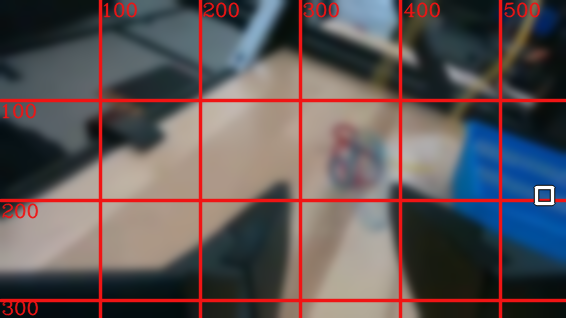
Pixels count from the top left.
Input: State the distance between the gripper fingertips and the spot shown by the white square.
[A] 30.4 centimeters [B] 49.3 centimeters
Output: A
